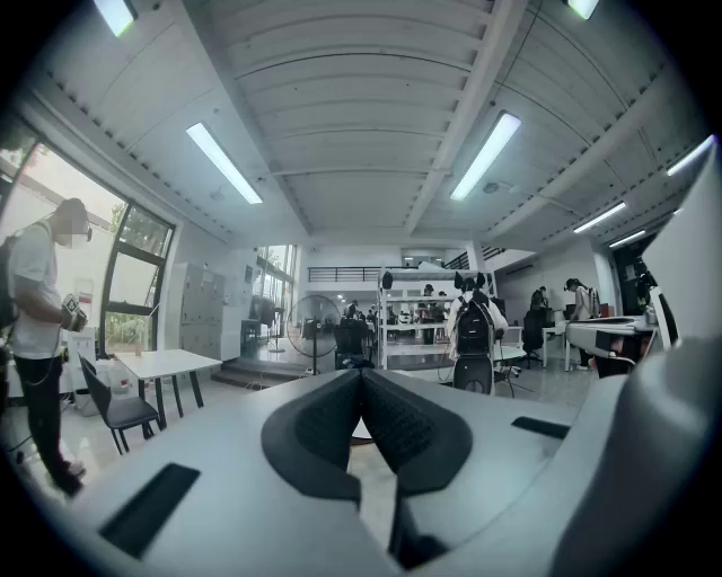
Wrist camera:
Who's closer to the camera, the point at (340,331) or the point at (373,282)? The point at (340,331).
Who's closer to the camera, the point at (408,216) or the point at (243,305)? The point at (408,216).
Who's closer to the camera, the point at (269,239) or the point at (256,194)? The point at (256,194).
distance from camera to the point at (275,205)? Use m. 2.67 m.
